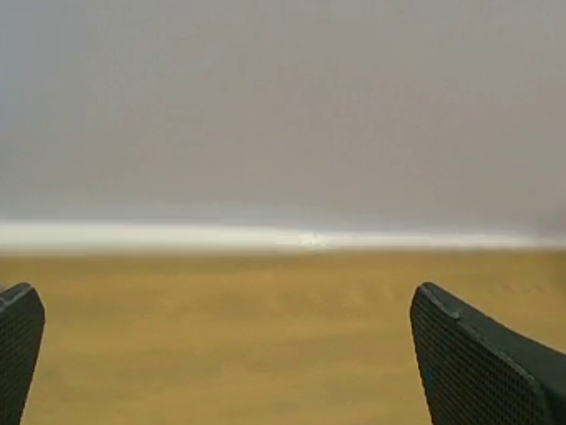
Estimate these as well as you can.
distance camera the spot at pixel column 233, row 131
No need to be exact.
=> I'd say 62 cm.
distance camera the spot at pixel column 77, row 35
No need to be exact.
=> I'd say 52 cm.
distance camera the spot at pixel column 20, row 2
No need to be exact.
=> I'd say 49 cm.
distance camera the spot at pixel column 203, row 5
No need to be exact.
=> I'd say 52 cm.
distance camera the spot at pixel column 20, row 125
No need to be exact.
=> I'd say 56 cm.
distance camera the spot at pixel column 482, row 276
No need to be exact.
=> I'd say 73 cm.
